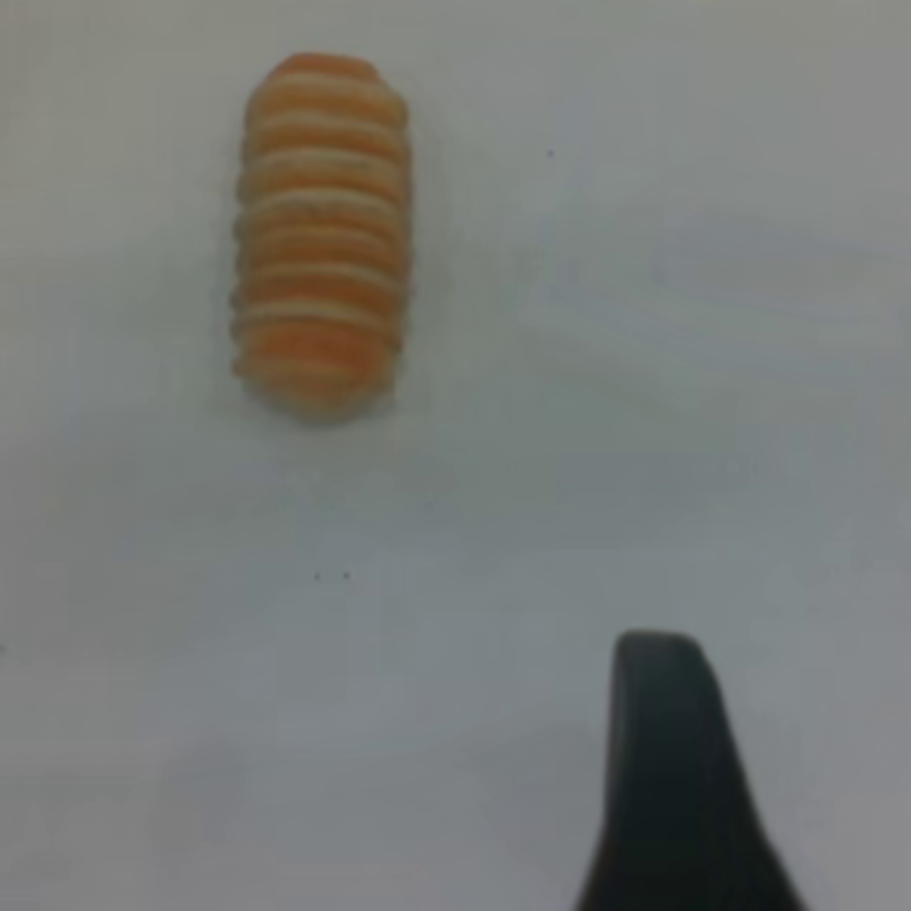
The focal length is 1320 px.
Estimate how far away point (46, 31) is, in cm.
55.7
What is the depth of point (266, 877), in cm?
40.4
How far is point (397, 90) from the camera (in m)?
0.536
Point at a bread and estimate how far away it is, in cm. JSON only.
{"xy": [325, 153], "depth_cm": 46.9}
